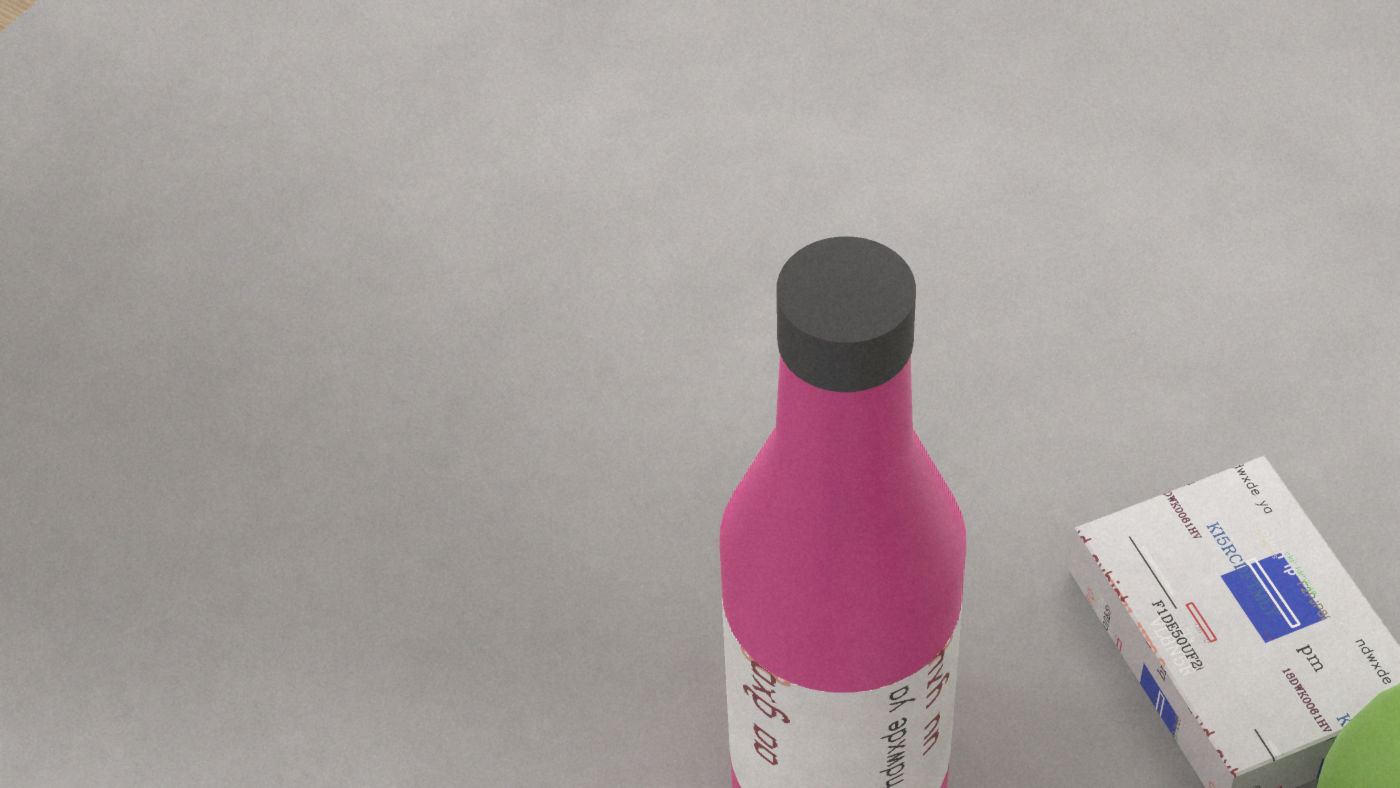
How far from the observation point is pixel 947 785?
2.353 feet

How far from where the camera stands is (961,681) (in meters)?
0.764

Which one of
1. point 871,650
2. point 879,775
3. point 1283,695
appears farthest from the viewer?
point 1283,695

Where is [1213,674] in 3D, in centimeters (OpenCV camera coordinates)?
(14.6, 7.9, 73.5)

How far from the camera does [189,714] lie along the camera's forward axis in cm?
76.7

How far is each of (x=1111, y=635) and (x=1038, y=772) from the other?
2.02 inches

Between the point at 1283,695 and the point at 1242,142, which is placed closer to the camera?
the point at 1283,695

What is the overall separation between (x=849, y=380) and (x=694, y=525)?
0.251 m

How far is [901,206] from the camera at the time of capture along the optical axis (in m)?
0.881

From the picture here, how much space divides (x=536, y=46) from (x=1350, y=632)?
14.46 inches

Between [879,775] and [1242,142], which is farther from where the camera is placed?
[1242,142]

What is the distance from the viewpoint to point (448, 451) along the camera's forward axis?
823 mm

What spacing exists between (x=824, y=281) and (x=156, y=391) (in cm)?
35.1

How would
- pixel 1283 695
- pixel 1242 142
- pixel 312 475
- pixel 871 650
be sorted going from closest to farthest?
pixel 871 650 → pixel 1283 695 → pixel 312 475 → pixel 1242 142

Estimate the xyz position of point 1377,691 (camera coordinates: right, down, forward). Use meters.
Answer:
(0.191, 0.084, 0.729)

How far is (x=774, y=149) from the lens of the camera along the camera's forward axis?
899mm

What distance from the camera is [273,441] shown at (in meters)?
0.828

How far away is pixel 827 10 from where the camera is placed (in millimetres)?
941

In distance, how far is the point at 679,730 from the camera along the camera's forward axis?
0.757 m

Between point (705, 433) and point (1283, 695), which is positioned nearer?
point (1283, 695)

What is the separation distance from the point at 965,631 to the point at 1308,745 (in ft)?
0.356

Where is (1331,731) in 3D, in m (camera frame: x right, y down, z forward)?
(0.176, 0.094, 0.722)
